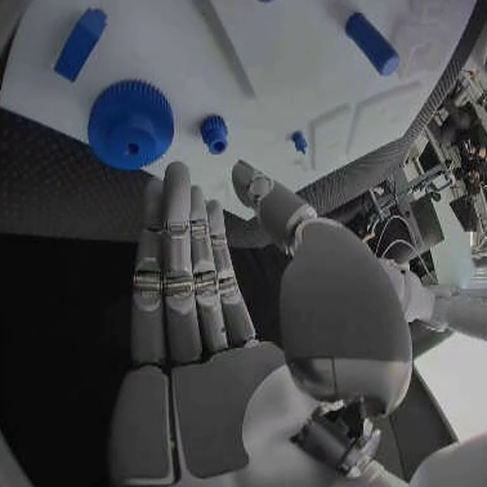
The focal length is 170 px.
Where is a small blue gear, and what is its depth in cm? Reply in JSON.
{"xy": [215, 132], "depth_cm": 12.1}
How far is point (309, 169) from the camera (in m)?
0.28
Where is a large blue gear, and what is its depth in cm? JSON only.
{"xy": [129, 125], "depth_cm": 7.8}
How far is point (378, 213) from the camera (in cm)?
104.1
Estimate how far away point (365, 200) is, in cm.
127.0
